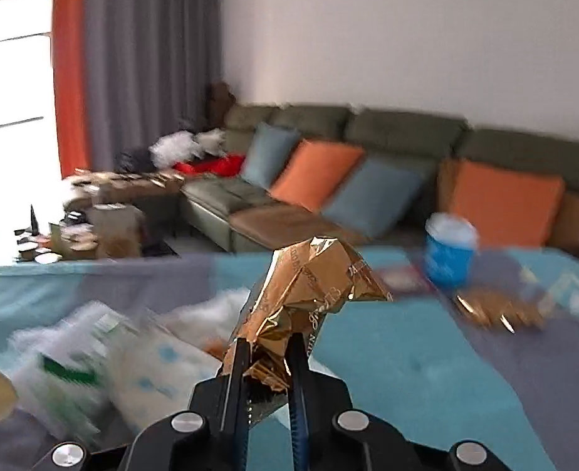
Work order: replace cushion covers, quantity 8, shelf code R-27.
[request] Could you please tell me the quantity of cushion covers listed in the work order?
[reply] 8 cushion covers
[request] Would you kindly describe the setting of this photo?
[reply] It looks like a living room, with a sofa and cushions in the background.
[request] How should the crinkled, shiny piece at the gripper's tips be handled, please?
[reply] Please grip it lightly, as it looks thin and could easily crush or tear.
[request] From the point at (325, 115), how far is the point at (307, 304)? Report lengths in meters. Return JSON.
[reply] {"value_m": 2.30}
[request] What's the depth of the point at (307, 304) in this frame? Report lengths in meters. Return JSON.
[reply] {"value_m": 0.12}
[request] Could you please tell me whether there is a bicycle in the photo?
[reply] No, there isn't.
